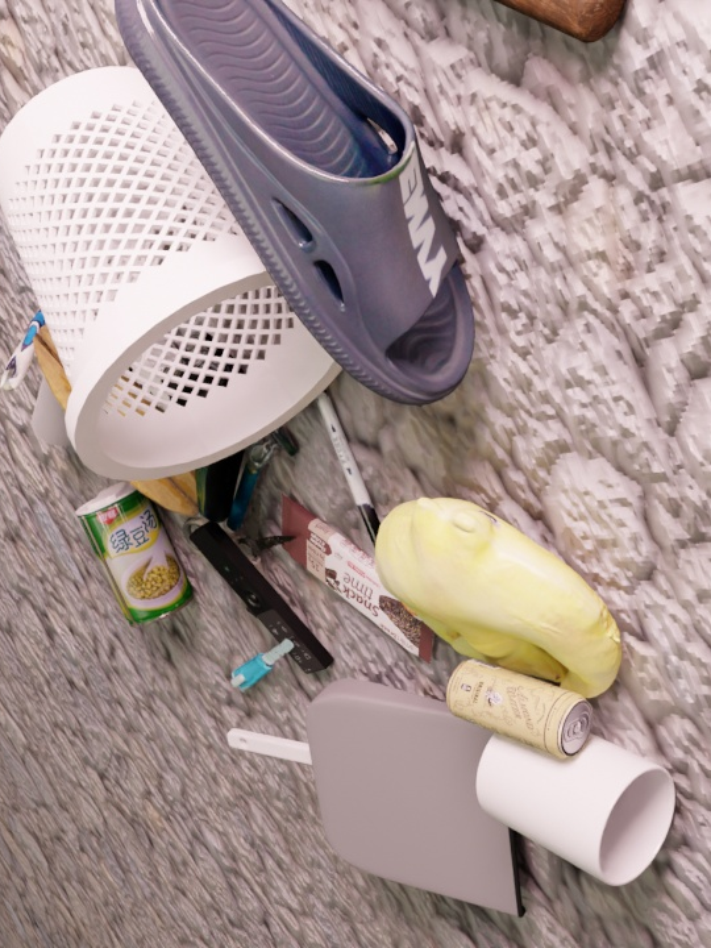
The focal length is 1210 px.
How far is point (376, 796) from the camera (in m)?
0.903
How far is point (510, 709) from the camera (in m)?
0.699
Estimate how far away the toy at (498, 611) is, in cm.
71.5
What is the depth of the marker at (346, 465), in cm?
81.8
